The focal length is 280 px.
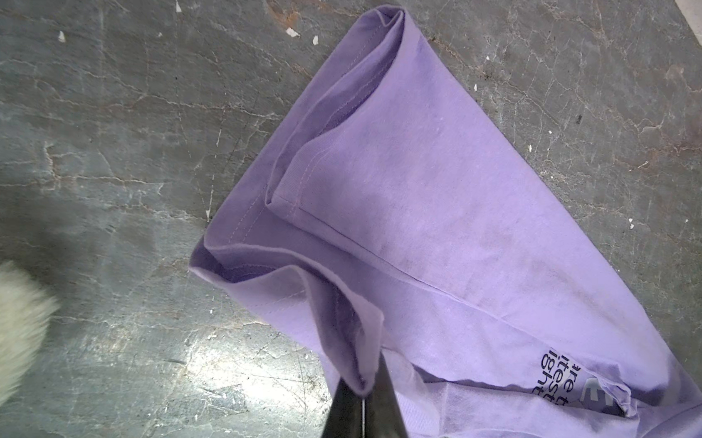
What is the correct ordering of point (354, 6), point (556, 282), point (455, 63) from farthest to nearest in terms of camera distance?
1. point (556, 282)
2. point (455, 63)
3. point (354, 6)

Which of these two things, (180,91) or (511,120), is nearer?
(180,91)

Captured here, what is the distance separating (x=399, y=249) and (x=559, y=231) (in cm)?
15.6

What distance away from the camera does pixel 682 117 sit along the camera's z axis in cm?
29.4

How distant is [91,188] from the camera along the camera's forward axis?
15.0cm

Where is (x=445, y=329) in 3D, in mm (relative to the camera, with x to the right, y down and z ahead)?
(74, 80, 214)

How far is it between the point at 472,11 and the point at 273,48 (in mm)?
151

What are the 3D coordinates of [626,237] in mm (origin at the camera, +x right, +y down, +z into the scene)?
(294, 18, 282)

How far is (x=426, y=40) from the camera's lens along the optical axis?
0.18 metres

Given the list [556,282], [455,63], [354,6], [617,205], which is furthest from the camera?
[617,205]

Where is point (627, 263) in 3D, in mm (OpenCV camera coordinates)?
(299, 45, 286)

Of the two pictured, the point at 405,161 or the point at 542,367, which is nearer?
the point at 405,161

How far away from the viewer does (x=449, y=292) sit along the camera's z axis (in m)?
0.21

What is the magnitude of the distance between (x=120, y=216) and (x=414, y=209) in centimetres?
17.2

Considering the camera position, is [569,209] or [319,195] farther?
[569,209]

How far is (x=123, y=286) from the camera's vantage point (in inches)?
6.19

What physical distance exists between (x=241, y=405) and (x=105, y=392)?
7.0 cm

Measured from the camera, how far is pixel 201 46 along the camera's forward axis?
0.516 ft

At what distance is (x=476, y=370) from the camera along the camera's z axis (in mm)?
227

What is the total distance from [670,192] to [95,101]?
51.7cm

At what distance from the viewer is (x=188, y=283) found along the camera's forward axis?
0.17 m

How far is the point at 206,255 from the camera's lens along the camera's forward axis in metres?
0.17

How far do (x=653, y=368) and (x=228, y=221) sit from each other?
16.88 inches
